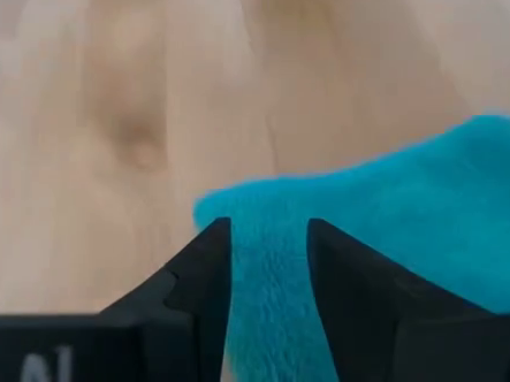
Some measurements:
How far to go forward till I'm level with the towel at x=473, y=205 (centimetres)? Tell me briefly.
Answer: 3.5 cm along the approach axis.
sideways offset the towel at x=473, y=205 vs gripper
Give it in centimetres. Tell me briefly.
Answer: 7.8 cm to the right or so.
